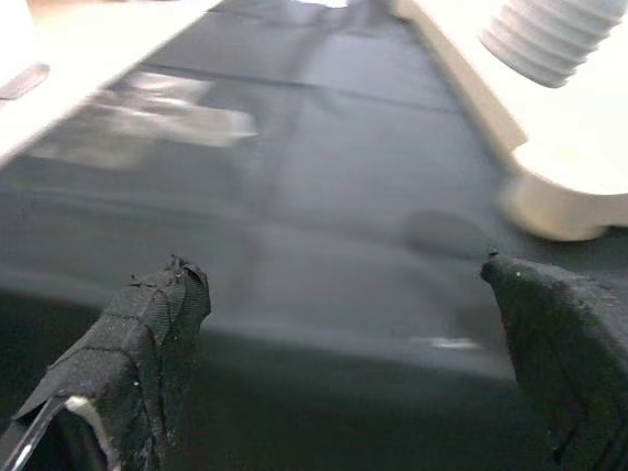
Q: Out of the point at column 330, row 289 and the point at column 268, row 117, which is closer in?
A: The point at column 330, row 289
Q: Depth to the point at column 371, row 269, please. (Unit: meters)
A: Approx. 0.229 m
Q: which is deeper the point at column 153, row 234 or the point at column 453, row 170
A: The point at column 453, row 170
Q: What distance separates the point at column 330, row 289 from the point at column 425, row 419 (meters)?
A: Approx. 0.071 m
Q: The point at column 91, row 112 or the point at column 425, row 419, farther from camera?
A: The point at column 91, row 112
